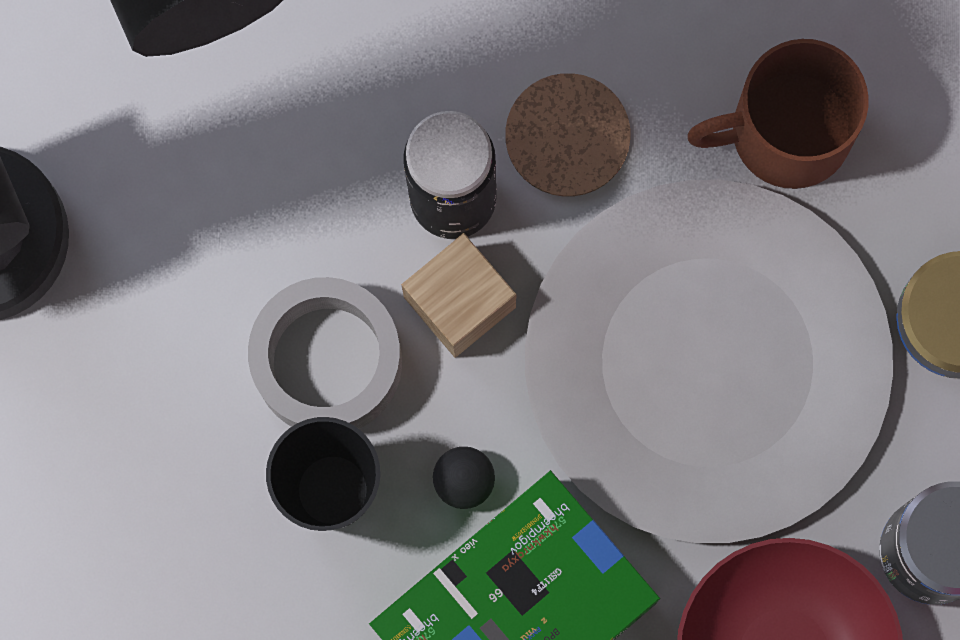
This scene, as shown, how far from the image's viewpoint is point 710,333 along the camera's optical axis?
6.525 ft

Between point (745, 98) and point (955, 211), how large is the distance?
0.616 feet

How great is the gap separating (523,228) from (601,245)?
0.06 metres

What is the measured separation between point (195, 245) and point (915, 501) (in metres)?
0.53

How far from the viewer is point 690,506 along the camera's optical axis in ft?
6.43

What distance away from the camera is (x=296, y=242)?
200.7cm

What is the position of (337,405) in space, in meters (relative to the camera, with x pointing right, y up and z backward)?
(-0.097, -0.058, -1.939)

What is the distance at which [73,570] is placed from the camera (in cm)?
197.1

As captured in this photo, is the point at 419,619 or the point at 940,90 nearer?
the point at 419,619

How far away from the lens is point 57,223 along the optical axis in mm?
1976

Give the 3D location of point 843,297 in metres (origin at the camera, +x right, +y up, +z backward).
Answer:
(0.252, 0.016, -1.984)

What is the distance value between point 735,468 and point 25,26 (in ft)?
1.94

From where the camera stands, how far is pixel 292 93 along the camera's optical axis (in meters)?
2.02

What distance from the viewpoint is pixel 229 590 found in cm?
196.7

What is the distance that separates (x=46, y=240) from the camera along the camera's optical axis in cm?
197.3
